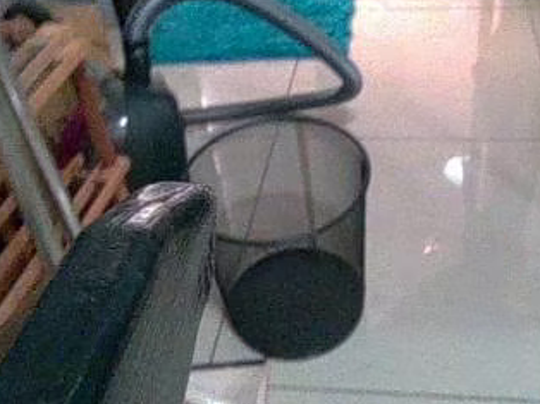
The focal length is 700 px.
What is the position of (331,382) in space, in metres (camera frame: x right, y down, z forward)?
(0.082, 0.238, 0.947)

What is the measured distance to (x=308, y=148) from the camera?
99.3 cm

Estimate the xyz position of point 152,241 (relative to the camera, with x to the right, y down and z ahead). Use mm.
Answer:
(-13, 4, 80)

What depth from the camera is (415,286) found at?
1042 millimetres

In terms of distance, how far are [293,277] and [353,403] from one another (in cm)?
17.7

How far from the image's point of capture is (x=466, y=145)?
49.69 inches

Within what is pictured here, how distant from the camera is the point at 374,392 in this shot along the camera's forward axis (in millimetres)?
927

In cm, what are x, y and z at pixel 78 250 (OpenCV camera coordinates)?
(-2.1, 0.5, 7.9)

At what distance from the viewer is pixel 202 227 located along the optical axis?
98mm

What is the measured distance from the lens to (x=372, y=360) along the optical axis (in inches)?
37.84

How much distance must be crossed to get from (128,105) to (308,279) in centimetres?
34.8

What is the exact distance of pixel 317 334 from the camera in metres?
0.973

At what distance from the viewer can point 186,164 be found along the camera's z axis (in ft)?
3.401

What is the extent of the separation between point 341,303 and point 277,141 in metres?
0.244

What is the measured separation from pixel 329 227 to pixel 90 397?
31.86 inches

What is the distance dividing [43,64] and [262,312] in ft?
1.392

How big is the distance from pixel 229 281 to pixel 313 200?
0.584ft

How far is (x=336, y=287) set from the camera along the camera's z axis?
0.957m
